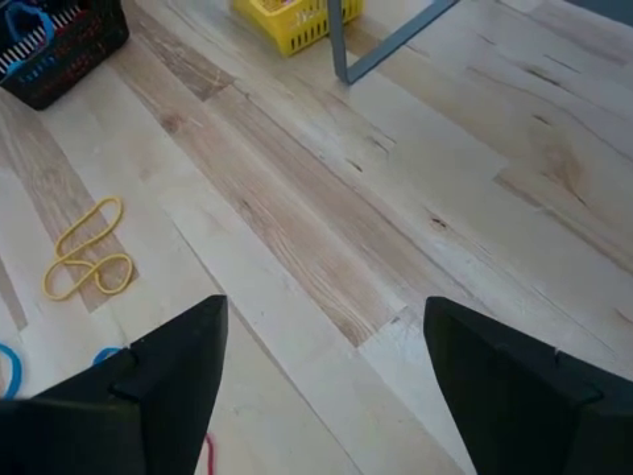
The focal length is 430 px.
Is the point at (32, 306) nearer the camera than the point at (479, 337), or is it the reverse?
(1) the point at (479, 337) (2) the point at (32, 306)
1
distance from the point at (524, 75) to the point at (479, 337)?
(1) 34.0 centimetres (2) 15.8 centimetres
1
i need the depth for the point at (114, 116)
(1) 86.3 centimetres (2) 8.7 centimetres (3) 18.7 centimetres (4) 40.2 centimetres
4
Of the point at (106, 286) and the point at (99, 141), which sits deeper in the scene?
(1) the point at (99, 141) (2) the point at (106, 286)
1
Depth estimate for the point at (476, 102), please.
(1) 64.9 centimetres (2) 35.0 centimetres (3) 18.9 centimetres
2
What is the depth value of the point at (524, 75)?
(1) 21.6 centimetres (2) 35.6 centimetres
2
